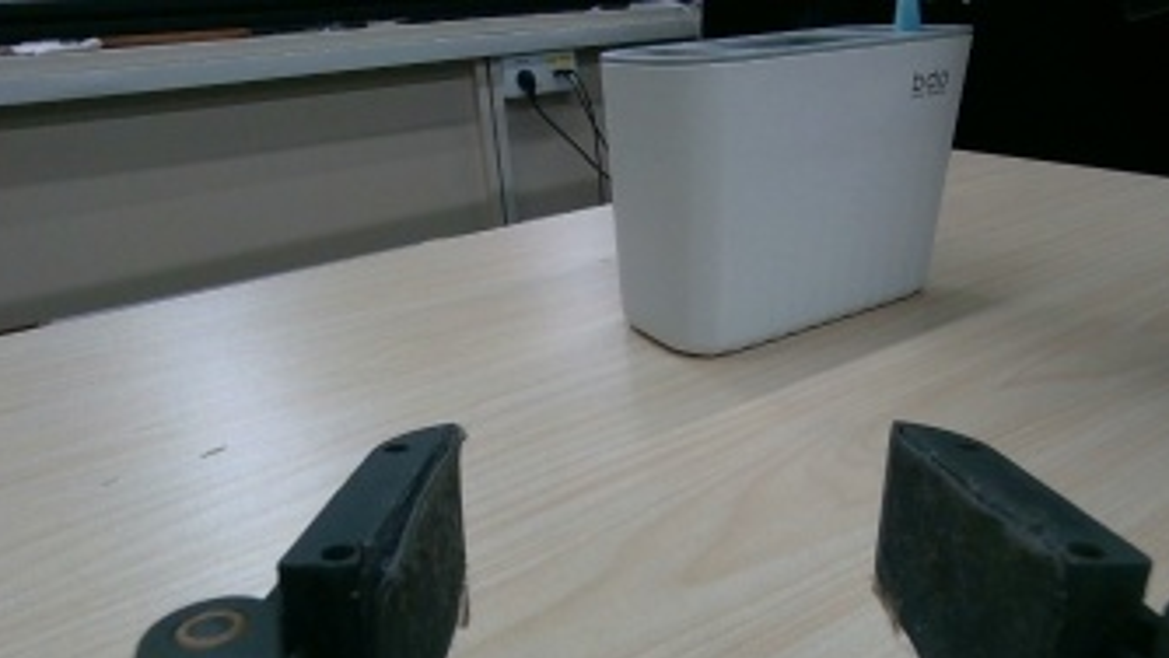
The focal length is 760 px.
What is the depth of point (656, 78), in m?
0.261
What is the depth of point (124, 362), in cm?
33.6
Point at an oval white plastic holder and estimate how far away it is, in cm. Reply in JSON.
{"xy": [778, 131], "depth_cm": 26.8}
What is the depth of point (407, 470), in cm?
8.9
